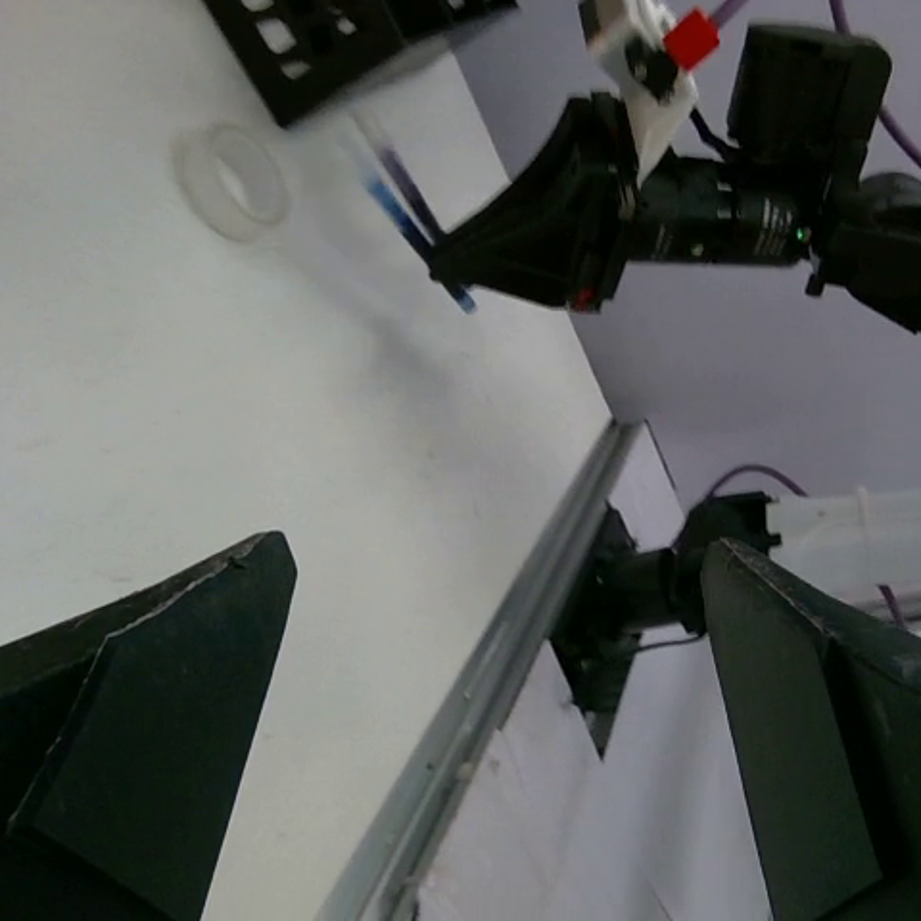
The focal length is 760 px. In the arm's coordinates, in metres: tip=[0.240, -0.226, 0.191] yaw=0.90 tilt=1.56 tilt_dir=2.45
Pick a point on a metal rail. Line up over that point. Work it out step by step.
Metal rail: pixel (497, 662)
Going straight down, the gripper lands at: (5, 707)
Gap right in the image ≈ 0.262 m
Gap up in the image ≈ 0.112 m
Image right, in the arm's axes = (cos(yaw), sin(yaw)) = (cos(0.90), sin(0.90)) = (0.622, 0.783)
Image up, in the arm's axes = (-sin(yaw), cos(yaw)) = (-0.783, 0.622)
Move = gap right * image right + gap up * image up = 0.262 * (0.622, 0.783) + 0.112 * (-0.783, 0.622) = (0.075, 0.275) m
Goal = tip + move = (0.240, -0.226) + (0.075, 0.275) = (0.315, 0.049) m
Length of the move = sqrt(0.075^2 + 0.275^2) = 0.285 m
Already lined up (within 0.02 m)? 0.285 >= 0.02, so no
